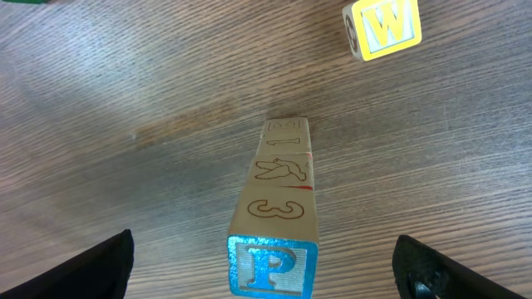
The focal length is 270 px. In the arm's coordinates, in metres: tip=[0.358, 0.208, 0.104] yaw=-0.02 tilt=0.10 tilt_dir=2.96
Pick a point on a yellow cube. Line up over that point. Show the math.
Yellow cube: at (381, 21)
Where the gripper would land: (262, 247)
Offset right in the image ≈ 0.051 m
Offset up in the image ≈ 0.075 m
Image right, in the arm's axes = (cos(yaw), sin(yaw)) = (cos(-0.02), sin(-0.02)) = (1.000, -0.020)
Image up, in the arm's axes = (-sin(yaw), cos(yaw)) = (0.020, 1.000)
Move = offset right × image right + offset up × image up = 0.051 × (1.000, -0.020) + 0.075 × (0.020, 1.000) = (0.052, 0.074) m
New position = tip + move = (0.358, 0.208) + (0.052, 0.074) = (0.410, 0.282) m
Length of the move = √(0.052² + 0.074²) = 0.090 m
Lined up to begin with (within 0.02 m)? 0.090 ≥ 0.02, so no
